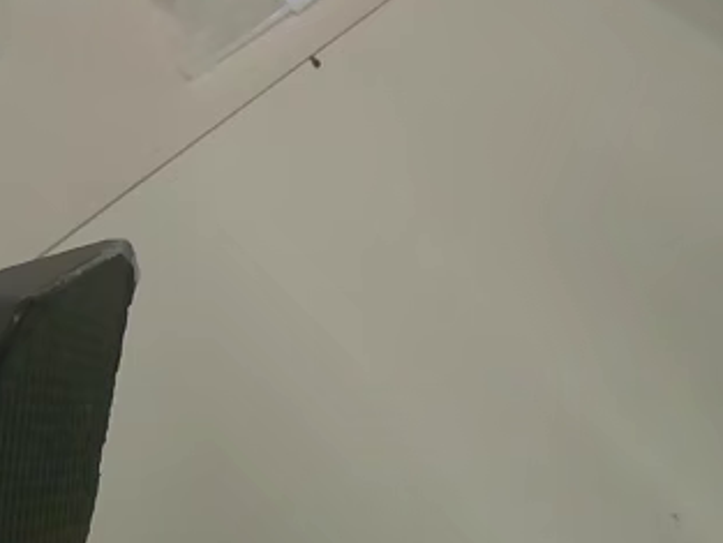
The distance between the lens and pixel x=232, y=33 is 29.7 centimetres.
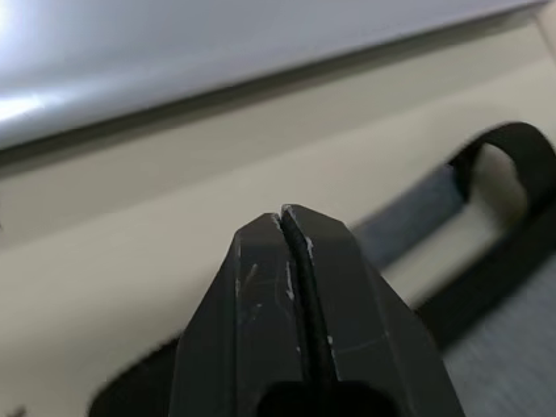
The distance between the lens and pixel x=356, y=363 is 6.1 centimetres.
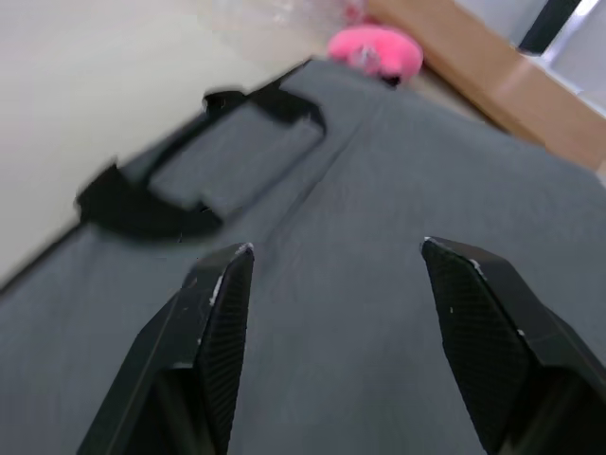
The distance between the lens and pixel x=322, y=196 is 22.7 centimetres.
